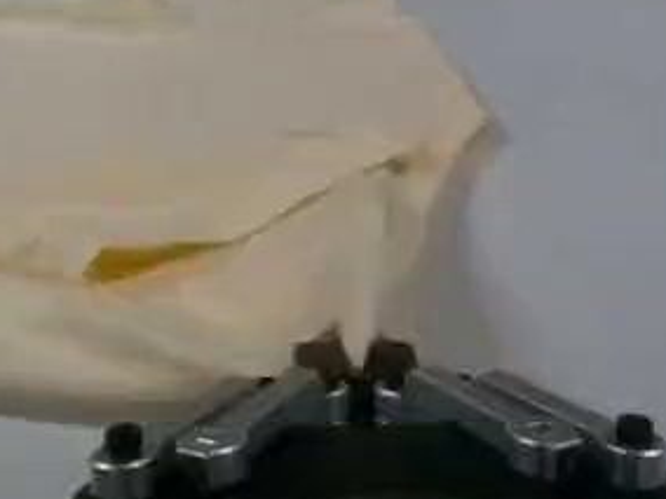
foreground pick, the point at x=123, y=305 vs the point at x=195, y=33 = the point at x=123, y=305
closer to camera (the point at x=430, y=204 vs the point at x=151, y=305) = the point at x=151, y=305
lens-to-point at x=296, y=97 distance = 400 mm
real distance the point at x=514, y=132 to the point at x=151, y=305 = 206 mm
